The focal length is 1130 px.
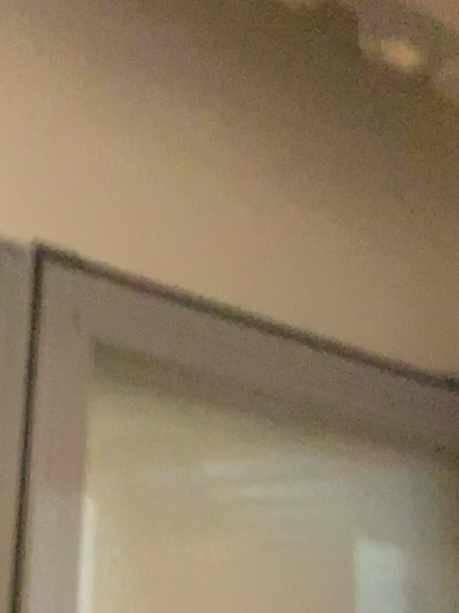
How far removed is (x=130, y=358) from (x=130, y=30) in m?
0.41

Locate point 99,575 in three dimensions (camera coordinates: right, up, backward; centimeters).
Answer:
(-13, -28, -115)

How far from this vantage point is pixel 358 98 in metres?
1.67

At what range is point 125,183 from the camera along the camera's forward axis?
50.8 inches

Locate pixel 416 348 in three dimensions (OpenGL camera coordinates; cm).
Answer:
(27, -6, -167)

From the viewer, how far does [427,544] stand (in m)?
1.61

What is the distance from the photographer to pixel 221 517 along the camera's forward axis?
1320 mm

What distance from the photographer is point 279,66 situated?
5.04 ft

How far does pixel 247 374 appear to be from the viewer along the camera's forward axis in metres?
1.32

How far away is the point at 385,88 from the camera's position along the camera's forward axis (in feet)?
5.69

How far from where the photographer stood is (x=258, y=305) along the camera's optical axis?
55.0 inches

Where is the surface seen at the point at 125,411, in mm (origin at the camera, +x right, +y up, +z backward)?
(-115, -116, -1245)

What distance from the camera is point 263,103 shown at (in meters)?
1.50
